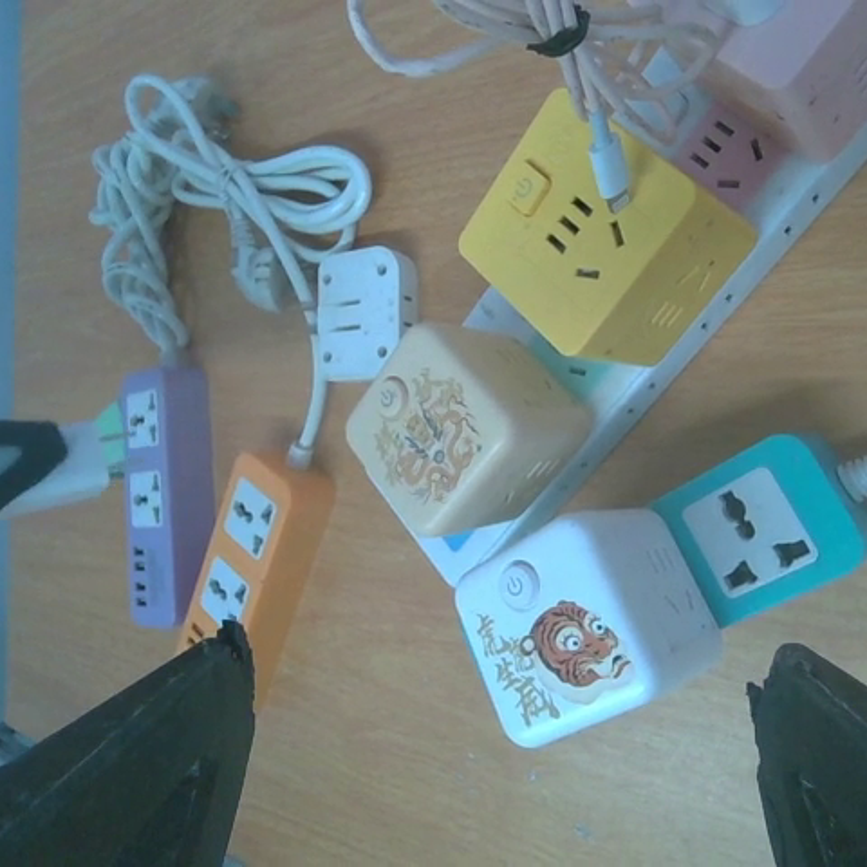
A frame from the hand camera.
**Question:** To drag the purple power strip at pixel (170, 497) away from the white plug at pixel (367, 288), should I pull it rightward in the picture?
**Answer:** No

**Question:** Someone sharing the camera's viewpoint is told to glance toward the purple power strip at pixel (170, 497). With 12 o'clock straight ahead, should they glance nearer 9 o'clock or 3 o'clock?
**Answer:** 9 o'clock

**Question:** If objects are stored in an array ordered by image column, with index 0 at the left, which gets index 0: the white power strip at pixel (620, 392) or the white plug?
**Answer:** The white plug

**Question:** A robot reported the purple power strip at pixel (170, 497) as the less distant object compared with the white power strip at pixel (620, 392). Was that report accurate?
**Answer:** No

